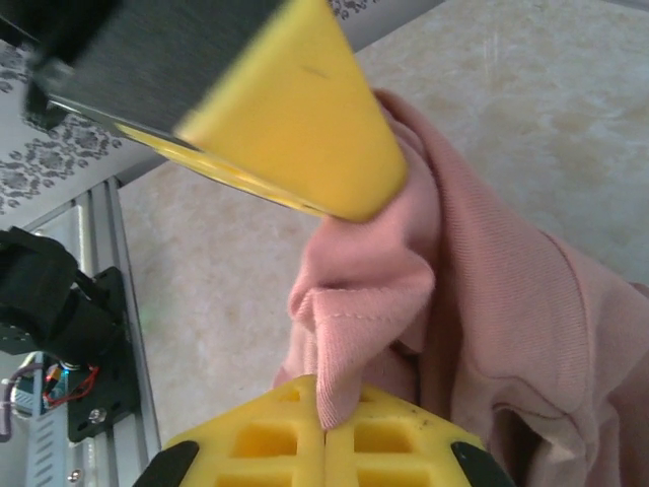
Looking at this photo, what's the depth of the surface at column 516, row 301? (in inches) 3.6
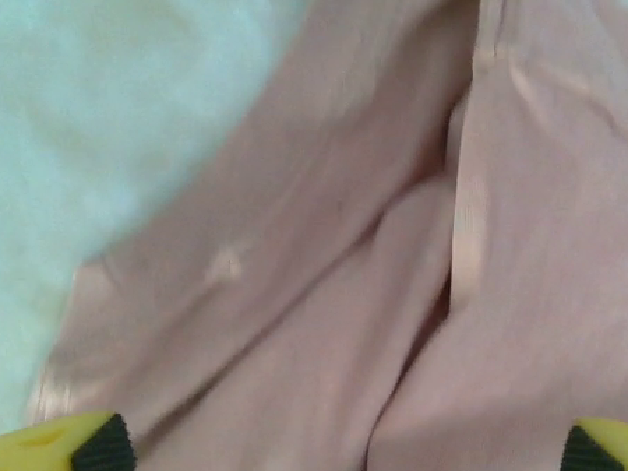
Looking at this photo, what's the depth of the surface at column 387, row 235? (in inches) 6.6
